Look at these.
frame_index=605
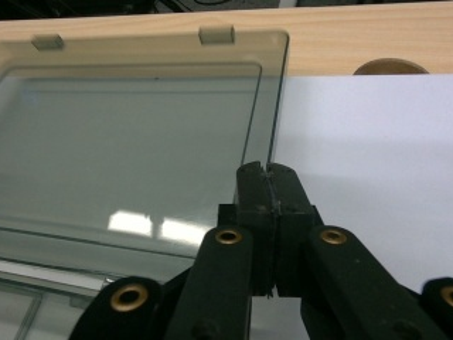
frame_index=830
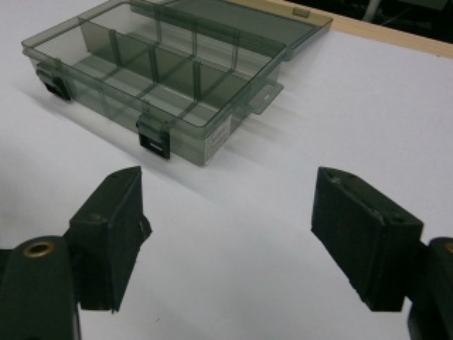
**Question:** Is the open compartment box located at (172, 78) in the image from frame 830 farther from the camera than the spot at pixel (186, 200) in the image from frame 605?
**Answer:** Yes

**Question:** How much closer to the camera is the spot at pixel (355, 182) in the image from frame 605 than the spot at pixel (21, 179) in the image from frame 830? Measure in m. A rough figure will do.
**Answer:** 0.07 meters

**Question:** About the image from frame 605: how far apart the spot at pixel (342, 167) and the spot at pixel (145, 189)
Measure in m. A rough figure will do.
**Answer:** 0.10 meters

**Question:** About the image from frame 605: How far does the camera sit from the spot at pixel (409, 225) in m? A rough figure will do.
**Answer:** 0.13 meters

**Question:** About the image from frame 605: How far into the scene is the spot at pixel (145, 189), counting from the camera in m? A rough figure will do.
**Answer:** 0.16 meters

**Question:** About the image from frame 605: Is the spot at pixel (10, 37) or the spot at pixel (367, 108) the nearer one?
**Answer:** The spot at pixel (367, 108)

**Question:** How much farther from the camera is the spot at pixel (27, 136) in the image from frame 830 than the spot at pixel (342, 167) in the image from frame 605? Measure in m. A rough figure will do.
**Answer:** 0.09 meters

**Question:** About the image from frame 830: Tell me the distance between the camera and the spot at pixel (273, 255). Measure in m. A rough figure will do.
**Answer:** 0.19 meters

